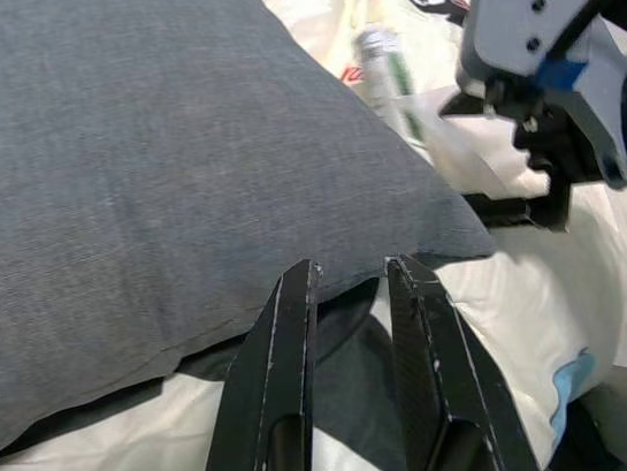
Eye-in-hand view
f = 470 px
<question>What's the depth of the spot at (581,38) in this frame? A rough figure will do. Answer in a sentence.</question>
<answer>From the look of it, the spot at (581,38) is 20 centimeters from the camera.</answer>
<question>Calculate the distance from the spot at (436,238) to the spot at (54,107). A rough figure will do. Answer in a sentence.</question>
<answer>The straight-line distance between the spot at (436,238) and the spot at (54,107) is 15 centimeters.</answer>
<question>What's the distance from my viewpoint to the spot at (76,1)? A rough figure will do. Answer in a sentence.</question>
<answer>Looking through the camera, the spot at (76,1) is about 20 centimeters away.</answer>
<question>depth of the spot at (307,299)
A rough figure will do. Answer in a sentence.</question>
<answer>The range from the camera to the spot at (307,299) is 9 centimeters.</answer>
